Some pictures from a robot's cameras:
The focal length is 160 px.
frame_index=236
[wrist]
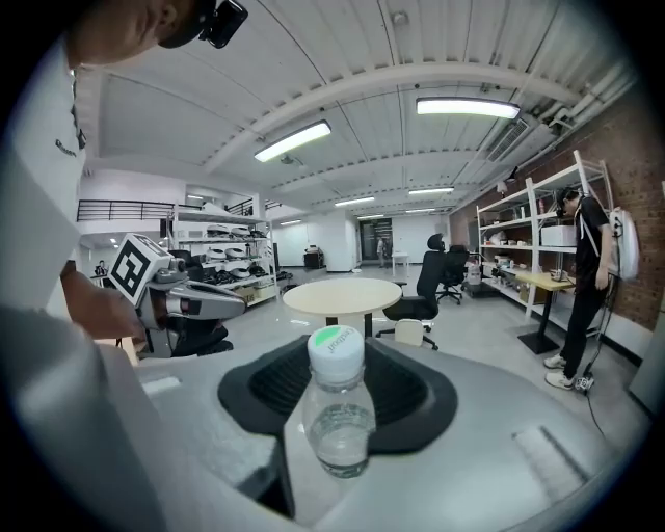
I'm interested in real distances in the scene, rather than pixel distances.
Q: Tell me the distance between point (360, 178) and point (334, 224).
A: Roughly 2.2 m in a straight line.
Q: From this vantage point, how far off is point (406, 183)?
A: I'd say 3.7 m.
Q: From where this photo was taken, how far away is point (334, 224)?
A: 5.4 m, roughly.
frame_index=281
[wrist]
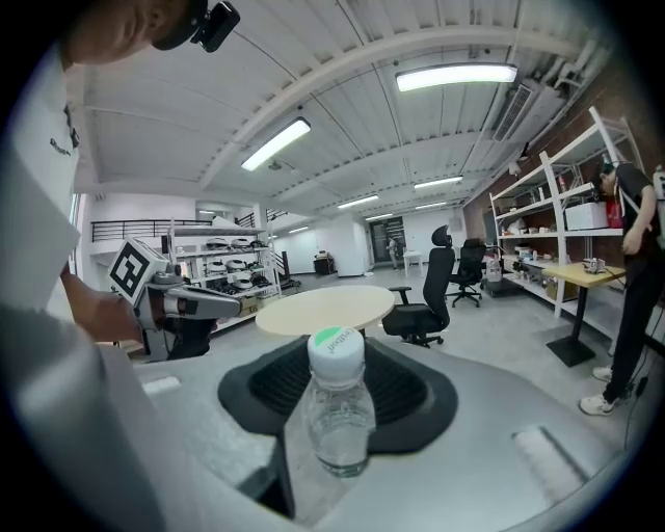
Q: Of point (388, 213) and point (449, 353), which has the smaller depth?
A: Point (449, 353) is closer to the camera.
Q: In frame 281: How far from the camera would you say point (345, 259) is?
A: 5.6 m from the camera.
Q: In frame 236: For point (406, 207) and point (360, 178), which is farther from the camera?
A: Point (406, 207) is further.
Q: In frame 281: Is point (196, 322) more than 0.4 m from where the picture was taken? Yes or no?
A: No
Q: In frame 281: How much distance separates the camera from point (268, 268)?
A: Its depth is about 3.1 m.
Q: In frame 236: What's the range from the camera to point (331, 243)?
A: Roughly 5.6 m from the viewpoint.
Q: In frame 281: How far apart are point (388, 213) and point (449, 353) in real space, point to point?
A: About 5.0 m apart.
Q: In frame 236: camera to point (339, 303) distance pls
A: It's about 0.9 m away.
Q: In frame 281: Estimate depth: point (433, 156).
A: I'd say 2.4 m.
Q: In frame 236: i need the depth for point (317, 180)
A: 3.1 m or so.
